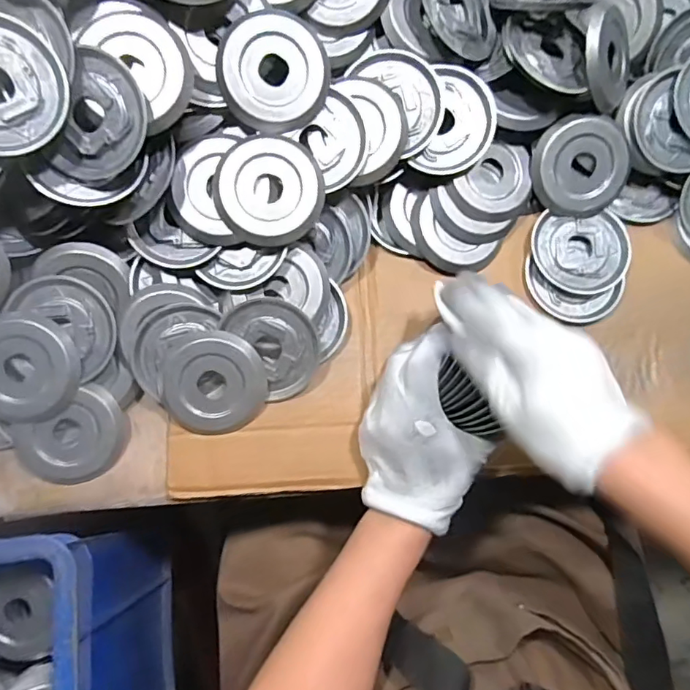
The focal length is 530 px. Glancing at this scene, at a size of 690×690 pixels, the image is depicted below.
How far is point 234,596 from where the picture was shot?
1.678 feet

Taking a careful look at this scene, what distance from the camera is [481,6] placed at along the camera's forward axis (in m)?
0.452

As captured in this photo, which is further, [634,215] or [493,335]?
[634,215]

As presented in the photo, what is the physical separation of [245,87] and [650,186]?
1.219ft

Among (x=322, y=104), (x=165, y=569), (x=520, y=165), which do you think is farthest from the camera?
(x=165, y=569)

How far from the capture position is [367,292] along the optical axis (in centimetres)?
47.1

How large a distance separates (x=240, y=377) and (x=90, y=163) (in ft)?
0.628

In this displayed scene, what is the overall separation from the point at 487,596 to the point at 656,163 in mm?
404

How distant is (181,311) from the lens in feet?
1.408

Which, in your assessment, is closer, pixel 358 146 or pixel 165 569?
pixel 358 146

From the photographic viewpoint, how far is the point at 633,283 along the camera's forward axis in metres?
0.475

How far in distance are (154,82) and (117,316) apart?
7.03 inches

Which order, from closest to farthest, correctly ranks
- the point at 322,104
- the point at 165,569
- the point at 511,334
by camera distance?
the point at 511,334 < the point at 322,104 < the point at 165,569

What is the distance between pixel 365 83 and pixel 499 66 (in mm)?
118

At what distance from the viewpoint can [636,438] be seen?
1.010 ft

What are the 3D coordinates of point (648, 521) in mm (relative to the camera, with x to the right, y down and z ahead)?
(172, 100, 301)

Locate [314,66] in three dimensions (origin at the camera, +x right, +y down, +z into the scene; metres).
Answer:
(-0.023, -0.213, 0.407)

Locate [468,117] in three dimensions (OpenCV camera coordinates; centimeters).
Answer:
(10.3, -19.0, 44.4)

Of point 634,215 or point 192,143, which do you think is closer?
point 192,143

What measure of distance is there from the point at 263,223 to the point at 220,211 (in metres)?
0.035

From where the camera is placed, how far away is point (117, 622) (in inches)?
19.10

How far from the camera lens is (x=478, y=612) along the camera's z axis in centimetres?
43.0

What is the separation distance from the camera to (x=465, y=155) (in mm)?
443
